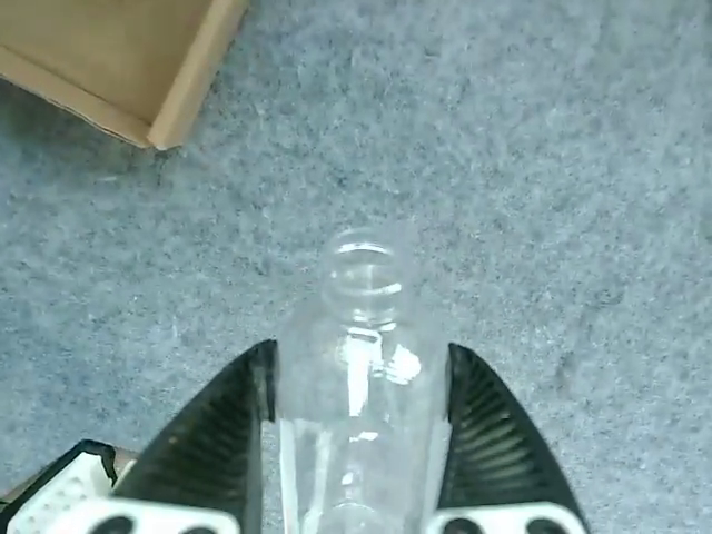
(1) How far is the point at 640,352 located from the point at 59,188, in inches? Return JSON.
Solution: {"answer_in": 11.9}
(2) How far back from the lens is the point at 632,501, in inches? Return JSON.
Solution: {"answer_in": 11.8}
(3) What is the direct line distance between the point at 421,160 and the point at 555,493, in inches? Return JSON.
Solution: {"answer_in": 7.1}
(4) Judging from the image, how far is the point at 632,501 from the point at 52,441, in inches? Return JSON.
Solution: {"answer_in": 12.7}
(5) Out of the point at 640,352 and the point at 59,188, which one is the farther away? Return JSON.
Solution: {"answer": "point at 640,352"}
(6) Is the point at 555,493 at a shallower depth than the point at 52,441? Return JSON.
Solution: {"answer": true}
